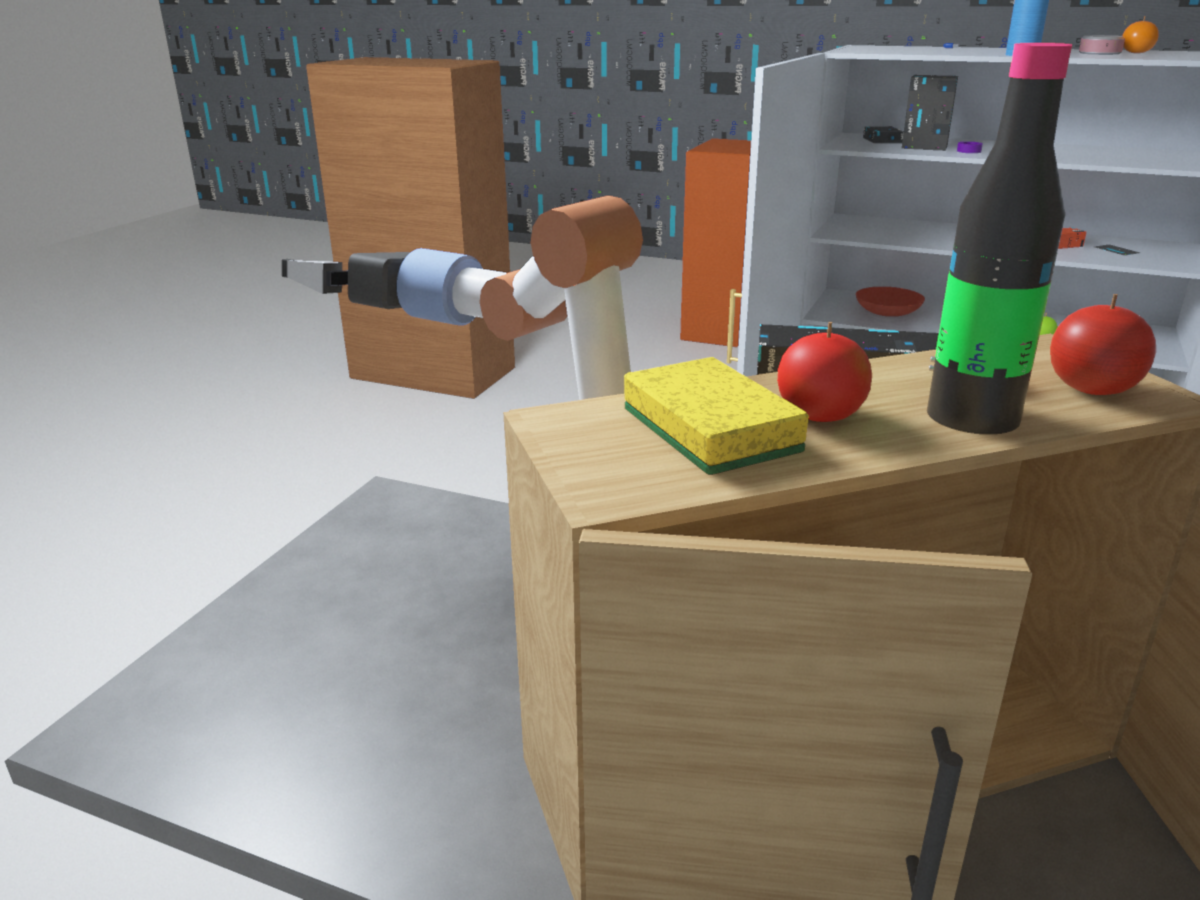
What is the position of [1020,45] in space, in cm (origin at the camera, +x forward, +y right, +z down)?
(52.5, 23.7, -22.8)

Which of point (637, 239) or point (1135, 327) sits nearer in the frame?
point (1135, 327)

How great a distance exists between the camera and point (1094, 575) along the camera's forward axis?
76.4 centimetres

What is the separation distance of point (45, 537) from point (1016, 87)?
2416 millimetres

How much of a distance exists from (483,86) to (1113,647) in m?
2.47

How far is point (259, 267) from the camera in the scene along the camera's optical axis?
445.7 centimetres

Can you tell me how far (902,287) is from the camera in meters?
2.55

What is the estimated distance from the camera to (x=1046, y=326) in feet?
7.23

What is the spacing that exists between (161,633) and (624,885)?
5.373 ft

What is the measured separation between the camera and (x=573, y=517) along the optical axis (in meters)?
0.52

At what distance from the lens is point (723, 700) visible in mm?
528

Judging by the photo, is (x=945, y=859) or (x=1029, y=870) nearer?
(x=945, y=859)

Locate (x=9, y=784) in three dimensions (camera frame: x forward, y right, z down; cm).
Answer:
(158.5, -100.3, 56.8)

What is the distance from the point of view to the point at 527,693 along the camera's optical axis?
28.30 inches

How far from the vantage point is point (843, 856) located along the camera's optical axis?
0.57 meters

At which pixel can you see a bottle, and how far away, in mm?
(1004, 257), 555 mm

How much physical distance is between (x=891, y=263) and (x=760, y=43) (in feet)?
6.17

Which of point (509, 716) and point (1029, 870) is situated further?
point (509, 716)
